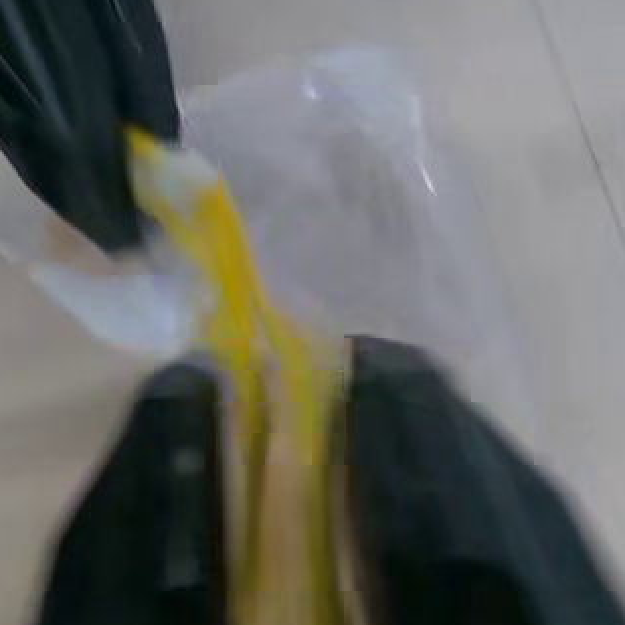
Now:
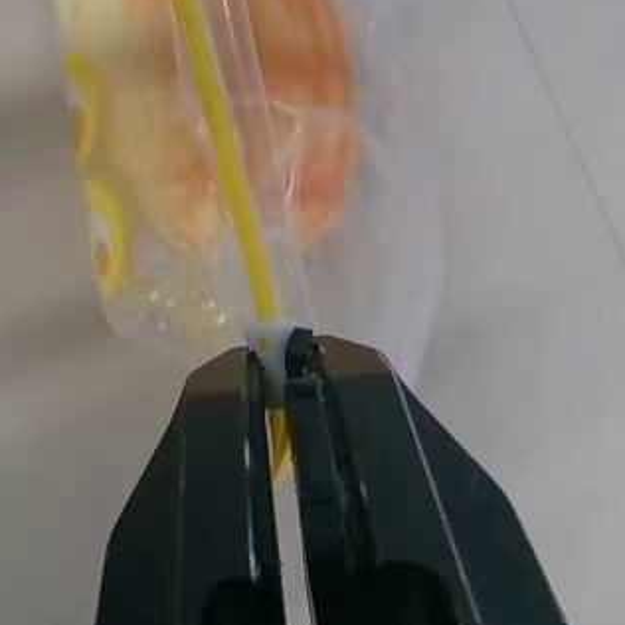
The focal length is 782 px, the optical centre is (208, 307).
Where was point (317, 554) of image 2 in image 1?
on the gripper
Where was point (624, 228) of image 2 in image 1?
out of view
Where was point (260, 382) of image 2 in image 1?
on the gripper
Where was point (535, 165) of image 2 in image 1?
out of view
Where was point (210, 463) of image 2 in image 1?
on the gripper
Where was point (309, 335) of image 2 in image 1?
on the gripper
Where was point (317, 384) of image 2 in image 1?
on the gripper
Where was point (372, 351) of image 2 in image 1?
on the gripper
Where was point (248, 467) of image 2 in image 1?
on the gripper
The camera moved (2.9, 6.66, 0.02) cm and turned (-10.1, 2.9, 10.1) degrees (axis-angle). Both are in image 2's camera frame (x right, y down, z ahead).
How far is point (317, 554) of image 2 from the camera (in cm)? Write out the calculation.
Match in image 1: it moves with the camera, so can't triangulate
Depth by eye ≈ 6.7 cm
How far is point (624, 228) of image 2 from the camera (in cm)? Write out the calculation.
Match in image 1: out of view, so can't triangulate
Depth by eye ≈ 26.5 cm
